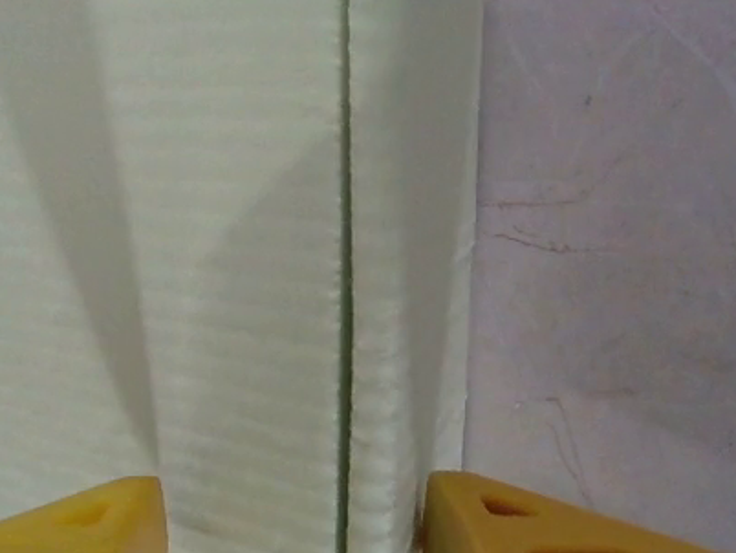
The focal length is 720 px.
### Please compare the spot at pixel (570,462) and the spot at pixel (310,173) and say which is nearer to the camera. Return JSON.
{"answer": "spot at pixel (310,173)"}

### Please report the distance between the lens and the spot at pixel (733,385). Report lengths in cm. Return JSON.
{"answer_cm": 10.7}

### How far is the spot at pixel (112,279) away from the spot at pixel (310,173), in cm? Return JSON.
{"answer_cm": 3.3}

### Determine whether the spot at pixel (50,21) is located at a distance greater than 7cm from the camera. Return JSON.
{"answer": true}

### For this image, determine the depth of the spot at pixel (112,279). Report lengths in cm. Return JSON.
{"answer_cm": 9.2}

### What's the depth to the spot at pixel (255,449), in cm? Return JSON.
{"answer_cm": 8.9}

